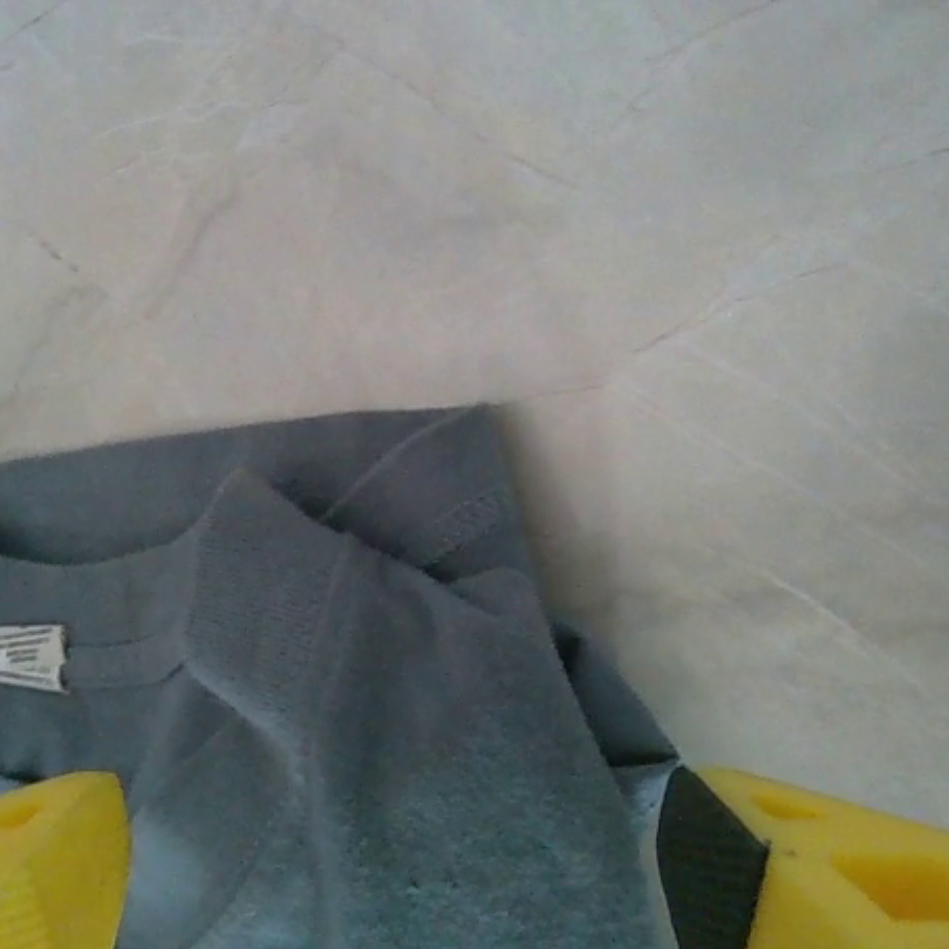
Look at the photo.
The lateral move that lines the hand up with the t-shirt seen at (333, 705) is 1.0 cm left.
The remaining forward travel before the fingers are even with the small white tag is 11.0 cm.
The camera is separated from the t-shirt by 13.6 cm.
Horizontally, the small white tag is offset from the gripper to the left.
